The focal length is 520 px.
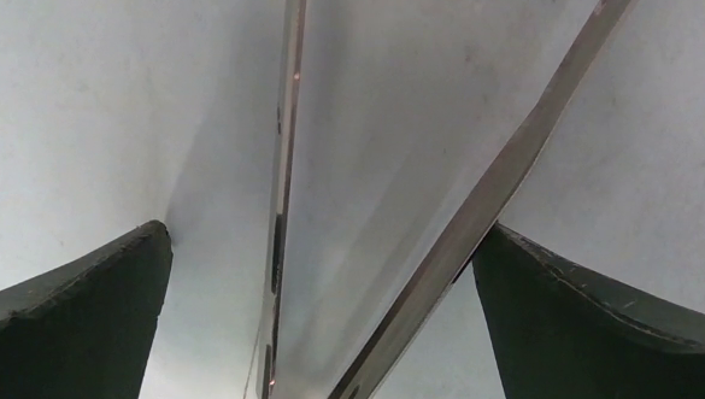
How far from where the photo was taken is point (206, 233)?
0.15m

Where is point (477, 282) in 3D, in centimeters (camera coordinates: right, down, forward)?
(3.5, 2.4, 15.2)

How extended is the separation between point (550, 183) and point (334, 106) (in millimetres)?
67

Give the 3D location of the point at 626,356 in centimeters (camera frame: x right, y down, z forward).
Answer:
(3.9, 2.3, 7.8)

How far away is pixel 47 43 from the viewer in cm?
14.0

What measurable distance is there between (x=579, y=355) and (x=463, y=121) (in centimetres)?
7.7

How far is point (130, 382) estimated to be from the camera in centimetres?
12.0

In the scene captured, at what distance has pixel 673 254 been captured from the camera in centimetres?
16.2

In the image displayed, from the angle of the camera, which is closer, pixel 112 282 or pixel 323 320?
pixel 112 282

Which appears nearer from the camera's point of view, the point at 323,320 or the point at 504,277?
the point at 504,277

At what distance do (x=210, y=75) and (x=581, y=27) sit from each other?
10.7 centimetres

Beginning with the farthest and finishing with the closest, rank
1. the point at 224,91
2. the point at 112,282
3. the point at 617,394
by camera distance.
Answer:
the point at 224,91, the point at 112,282, the point at 617,394

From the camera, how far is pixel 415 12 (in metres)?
0.15

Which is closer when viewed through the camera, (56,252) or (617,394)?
(617,394)

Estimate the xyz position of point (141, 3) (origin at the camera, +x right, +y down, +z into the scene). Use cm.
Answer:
(-6.0, -5.5, 14.0)

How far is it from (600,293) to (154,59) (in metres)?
0.12

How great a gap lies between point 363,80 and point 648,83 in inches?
3.28

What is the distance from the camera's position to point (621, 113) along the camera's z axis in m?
0.15

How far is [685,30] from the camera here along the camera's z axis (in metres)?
0.15

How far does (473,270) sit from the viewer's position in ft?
0.52

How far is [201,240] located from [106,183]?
0.106 ft

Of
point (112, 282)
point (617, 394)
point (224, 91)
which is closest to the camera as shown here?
point (617, 394)

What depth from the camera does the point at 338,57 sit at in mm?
147
